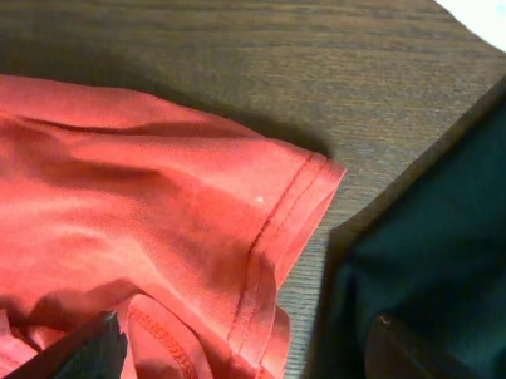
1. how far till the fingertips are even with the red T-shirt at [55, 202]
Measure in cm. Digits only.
7.7
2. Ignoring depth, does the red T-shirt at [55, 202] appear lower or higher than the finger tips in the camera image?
higher
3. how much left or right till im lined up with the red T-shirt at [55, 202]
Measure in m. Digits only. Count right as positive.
-0.078
